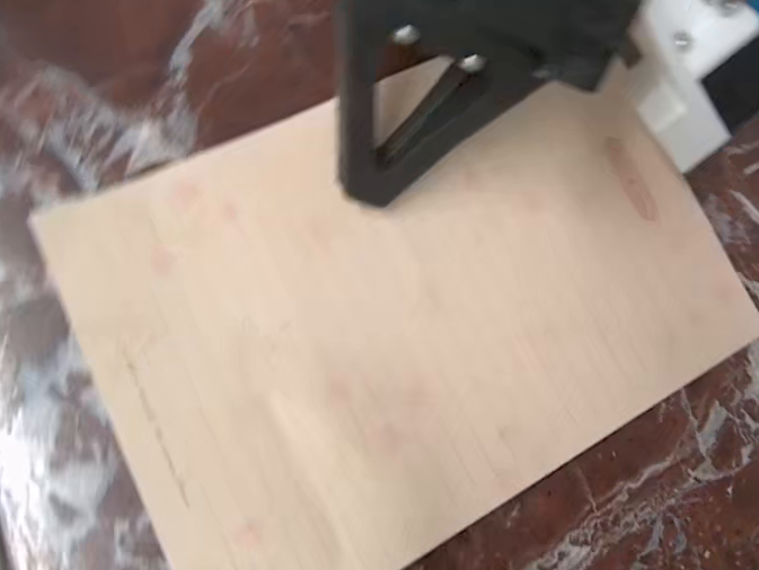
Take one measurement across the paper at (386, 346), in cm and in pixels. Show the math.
True size ≈ 21.1 cm
Opposite edges: (124, 453), (705, 217)
Size in the image = √((705 − 124)² + (453 − 217)²) = 627 px
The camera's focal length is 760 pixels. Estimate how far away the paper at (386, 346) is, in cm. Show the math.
Depth = focal length × true size / size in the image = 760 × 21.1 / 627 = 25.6 cm
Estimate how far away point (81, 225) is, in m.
0.241
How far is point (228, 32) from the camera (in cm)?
26.9
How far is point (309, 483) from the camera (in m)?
0.235
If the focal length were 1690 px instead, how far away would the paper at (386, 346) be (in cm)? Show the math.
Depth = focal length × true size / size in the image = 1690 × 21.1 / 627 = 56.9 cm
